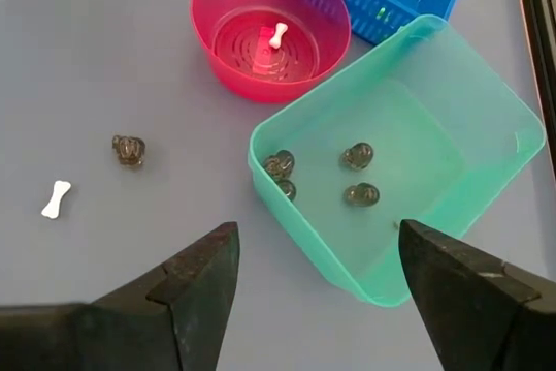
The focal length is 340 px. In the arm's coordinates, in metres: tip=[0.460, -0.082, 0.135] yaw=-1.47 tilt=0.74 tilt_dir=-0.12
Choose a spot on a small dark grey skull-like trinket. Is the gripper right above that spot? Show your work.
Small dark grey skull-like trinket: at (128, 145)
Where the gripper would land: (262, 277)
Error right in the picture ≈ -0.097 m
Error up in the picture ≈ 0.082 m
Picture right, in the arm's axes = (cos(yaw), sin(yaw)) = (cos(-1.47), sin(-1.47)) = (0.101, -0.995)
Picture up, in the arm's axes = (-sin(yaw), cos(yaw)) = (0.995, 0.101)
Move = error right · picture right + error up · picture up = -0.097 · (0.101, -0.995) + 0.082 · (0.995, 0.101) = (0.072, 0.105) m
Target = tip + move = (0.460, -0.082) + (0.072, 0.105) = (0.532, 0.023) m
Distance to move = √(0.072² + 0.105²) = 0.127 m
Lined up (within 0.02 m)? 0.127 ≥ 0.02, so no
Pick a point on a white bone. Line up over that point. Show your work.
White bone: at (62, 185)
Where the gripper would land: (262, 277)
Error right in the picture ≈ -0.136 m
Error up in the picture ≈ 0.054 m
Picture right, in the arm's axes = (cos(yaw), sin(yaw)) = (cos(-1.47), sin(-1.47)) = (0.101, -0.995)
Picture up, in the arm's axes = (-sin(yaw), cos(yaw)) = (0.995, 0.101)
Move = error right · picture right + error up · picture up = -0.136 · (0.101, -0.995) + 0.054 · (0.995, 0.101) = (0.040, 0.141) m
Target = tip + move = (0.460, -0.082) + (0.040, 0.141) = (0.500, 0.059) m
Distance to move = √(0.040² + 0.141²) = 0.147 m
Lined up already (within 0.02 m)? 0.147 ≥ 0.02, so no
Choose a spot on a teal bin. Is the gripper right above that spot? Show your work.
Teal bin: at (420, 100)
Where the gripper would land: (262, 277)
Error right in the picture ≈ 0.135 m
Error up in the picture ≈ 0.153 m
Picture right, in the arm's axes = (cos(yaw), sin(yaw)) = (cos(-1.47), sin(-1.47)) = (0.101, -0.995)
Picture up, in the arm's axes = (-sin(yaw), cos(yaw)) = (0.995, 0.101)
Move = error right · picture right + error up · picture up = 0.135 · (0.101, -0.995) + 0.153 · (0.995, 0.101) = (0.166, -0.119) m
Target = tip + move = (0.460, -0.082) + (0.166, -0.119) = (0.626, -0.201) m
Distance to move = √(0.166² + (-0.119)²) = 0.204 m
Lined up (within 0.02 m)? 0.204 ≥ 0.02, so no
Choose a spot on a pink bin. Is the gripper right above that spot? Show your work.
Pink bin: at (278, 70)
Where the gripper would land: (262, 277)
Error right in the picture ≈ 0.006 m
Error up in the picture ≈ 0.164 m
Picture right, in the arm's axes = (cos(yaw), sin(yaw)) = (cos(-1.47), sin(-1.47)) = (0.101, -0.995)
Picture up, in the arm's axes = (-sin(yaw), cos(yaw)) = (0.995, 0.101)
Move = error right · picture right + error up · picture up = 0.006 · (0.101, -0.995) + 0.164 · (0.995, 0.101) = (0.164, 0.011) m
Target = tip + move = (0.460, -0.082) + (0.164, 0.011) = (0.624, -0.071) m
Distance to move = √(0.164² + 0.011²) = 0.164 m
Lined up (within 0.02 m)? 0.164 ≥ 0.02, so no
